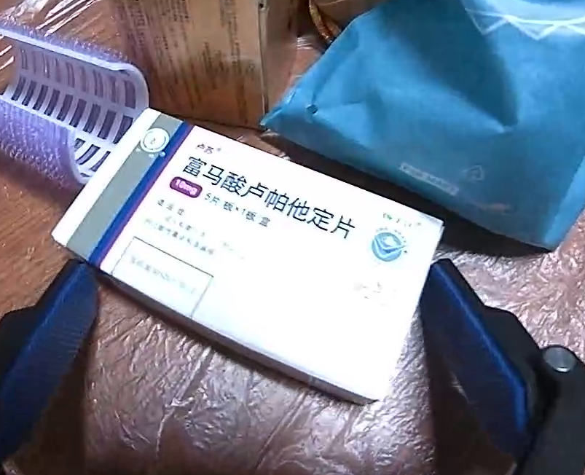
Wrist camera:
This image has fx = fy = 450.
Point (505, 283) sits 124 mm from the camera.
The distance between the lens and point (82, 57) is 111 mm.
The camera depth at point (525, 226) is 111 mm.
Straight-line distance, point (251, 57) to point (525, 226): 88 mm.
The actual distance between point (463, 138) and point (82, 57) is close to 105 mm.
